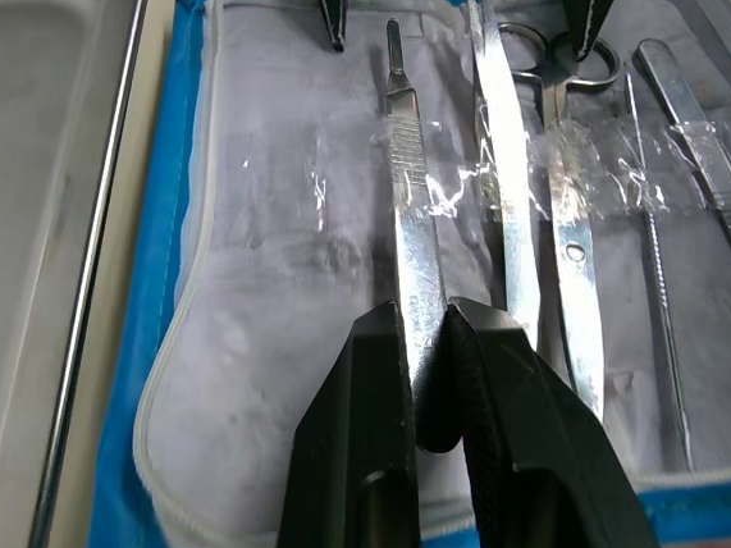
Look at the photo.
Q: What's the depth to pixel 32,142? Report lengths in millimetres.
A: Pixel 32,142 sits about 159 mm away.
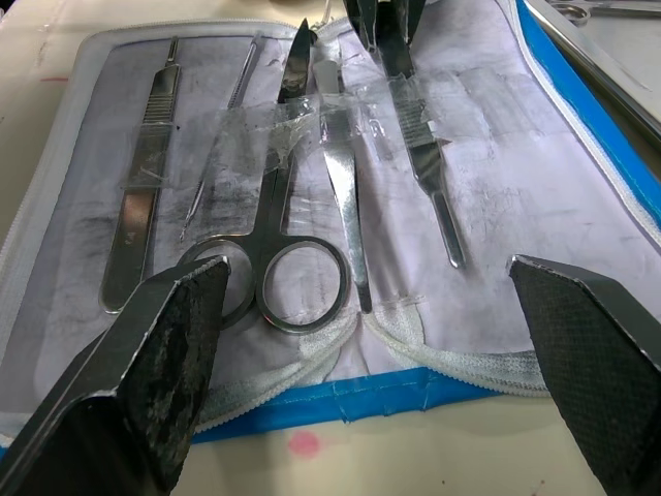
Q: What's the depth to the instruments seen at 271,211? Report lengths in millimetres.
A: The instruments seen at 271,211 sits about 108 mm away.
